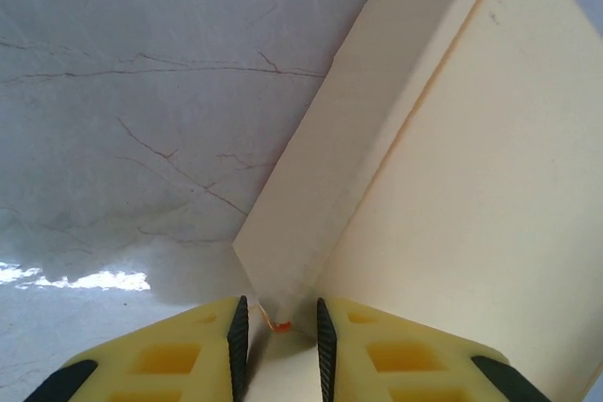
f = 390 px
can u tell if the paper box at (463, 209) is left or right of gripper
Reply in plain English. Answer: Right!
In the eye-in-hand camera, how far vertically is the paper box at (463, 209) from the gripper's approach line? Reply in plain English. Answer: Jog 0.7 inches up.
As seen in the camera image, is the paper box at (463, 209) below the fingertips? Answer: No.
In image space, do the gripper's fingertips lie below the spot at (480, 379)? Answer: No.
